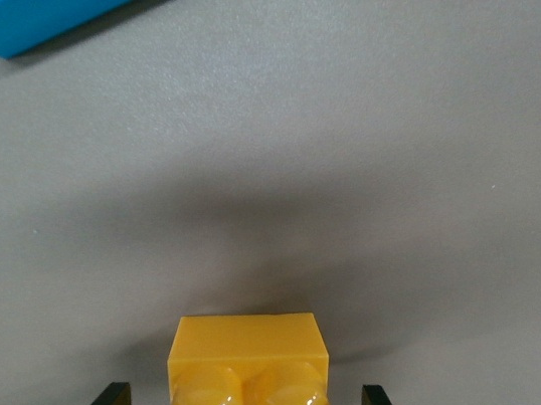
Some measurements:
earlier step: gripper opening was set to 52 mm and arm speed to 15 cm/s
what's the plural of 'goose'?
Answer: the plural of 'goose' is 'geese'.
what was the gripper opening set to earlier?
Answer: it was set to 52 mm.
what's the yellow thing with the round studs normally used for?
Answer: it's normally used for building things by snapping it together with other bricks.
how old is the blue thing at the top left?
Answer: i can't tell its age from a photo.
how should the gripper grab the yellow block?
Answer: close the jaws evenly on its two opposite flat sides, with a gentle but firm grip.
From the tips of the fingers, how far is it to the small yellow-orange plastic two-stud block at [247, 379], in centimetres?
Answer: 1.8 centimetres
